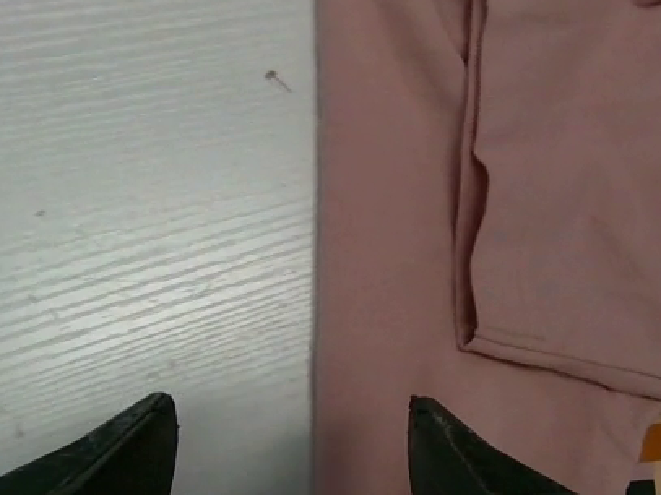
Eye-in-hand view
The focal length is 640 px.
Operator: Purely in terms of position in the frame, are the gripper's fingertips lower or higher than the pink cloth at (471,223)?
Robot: In the frame, the gripper's fingertips appear lower than the pink cloth at (471,223).
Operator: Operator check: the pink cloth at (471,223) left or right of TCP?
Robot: My answer: right.
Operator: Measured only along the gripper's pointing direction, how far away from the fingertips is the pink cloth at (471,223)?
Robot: About 3.2 inches, forward only.
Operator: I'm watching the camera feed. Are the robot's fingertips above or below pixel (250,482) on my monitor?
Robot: In the image, the robot's fingertips are above pixel (250,482).
